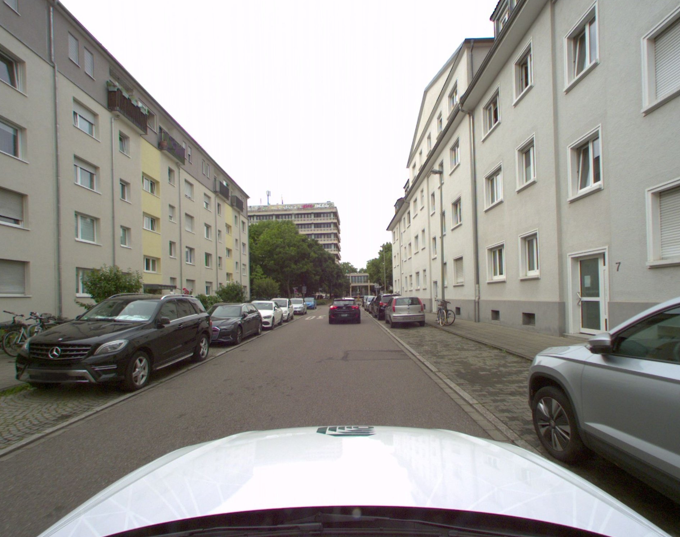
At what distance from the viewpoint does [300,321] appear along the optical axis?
926 inches

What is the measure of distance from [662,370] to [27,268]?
19444 mm

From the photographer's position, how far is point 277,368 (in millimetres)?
7547

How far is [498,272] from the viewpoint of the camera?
14830mm

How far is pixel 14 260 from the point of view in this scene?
13902mm

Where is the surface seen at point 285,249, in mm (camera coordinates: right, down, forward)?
(-9398, -3185, 61533)

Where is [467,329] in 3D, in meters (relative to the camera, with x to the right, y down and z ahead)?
(4.95, 2.36, 13.42)

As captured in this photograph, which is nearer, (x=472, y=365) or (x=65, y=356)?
(x=65, y=356)

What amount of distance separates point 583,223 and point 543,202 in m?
1.93

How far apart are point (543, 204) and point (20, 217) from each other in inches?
779

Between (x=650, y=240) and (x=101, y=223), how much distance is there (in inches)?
893

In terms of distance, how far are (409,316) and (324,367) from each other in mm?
9169

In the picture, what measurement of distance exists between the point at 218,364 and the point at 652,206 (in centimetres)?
1020

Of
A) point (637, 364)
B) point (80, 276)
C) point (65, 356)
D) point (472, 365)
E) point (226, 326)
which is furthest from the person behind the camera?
point (80, 276)

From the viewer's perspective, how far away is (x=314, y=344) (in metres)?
11.4

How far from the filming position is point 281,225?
65.4m

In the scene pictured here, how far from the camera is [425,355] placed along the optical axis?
8741mm

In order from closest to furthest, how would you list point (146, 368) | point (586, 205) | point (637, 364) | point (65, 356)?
point (637, 364), point (65, 356), point (146, 368), point (586, 205)

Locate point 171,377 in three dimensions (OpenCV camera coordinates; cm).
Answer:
(-360, 231, 736)

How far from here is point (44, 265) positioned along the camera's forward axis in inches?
603

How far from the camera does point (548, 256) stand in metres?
10.8

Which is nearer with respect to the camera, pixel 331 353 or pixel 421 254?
pixel 331 353

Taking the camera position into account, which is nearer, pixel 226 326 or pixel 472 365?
pixel 472 365
